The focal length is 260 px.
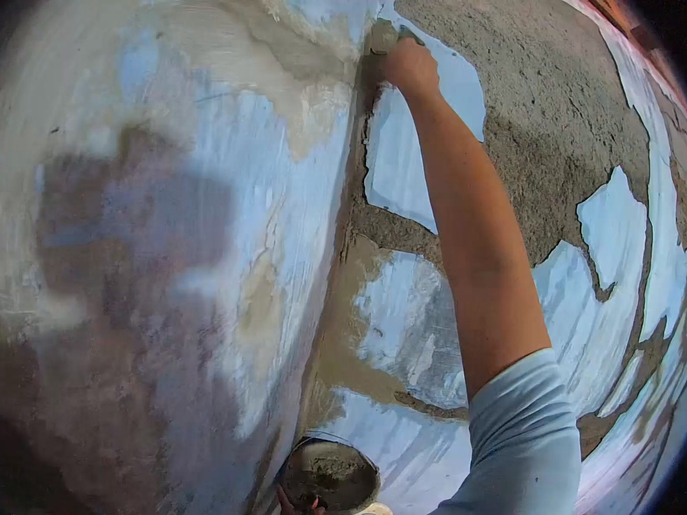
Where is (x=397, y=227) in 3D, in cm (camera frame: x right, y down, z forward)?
(10.5, -5.8, 50.0)

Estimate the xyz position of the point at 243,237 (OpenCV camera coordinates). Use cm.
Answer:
(-6.9, -1.4, 17.3)

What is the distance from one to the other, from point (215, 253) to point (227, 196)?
0.035 metres

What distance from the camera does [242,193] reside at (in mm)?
159

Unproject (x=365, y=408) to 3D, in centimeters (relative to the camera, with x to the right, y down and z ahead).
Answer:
(6.3, 37.2, 57.6)

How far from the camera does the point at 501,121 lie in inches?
16.33

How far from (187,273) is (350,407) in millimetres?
600

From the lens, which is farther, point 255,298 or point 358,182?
point 358,182

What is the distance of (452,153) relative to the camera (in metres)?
0.238

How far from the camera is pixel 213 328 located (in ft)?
0.516

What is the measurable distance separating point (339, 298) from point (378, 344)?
13.2 centimetres

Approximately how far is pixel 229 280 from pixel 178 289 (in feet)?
0.164

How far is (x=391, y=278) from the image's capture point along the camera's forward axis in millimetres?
514

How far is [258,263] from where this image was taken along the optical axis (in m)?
0.205

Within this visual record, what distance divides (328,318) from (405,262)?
198 millimetres

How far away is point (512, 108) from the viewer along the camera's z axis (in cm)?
40.7

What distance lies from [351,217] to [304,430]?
0.601 m

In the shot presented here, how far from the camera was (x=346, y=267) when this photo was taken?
527 mm

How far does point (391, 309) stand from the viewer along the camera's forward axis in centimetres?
52.4
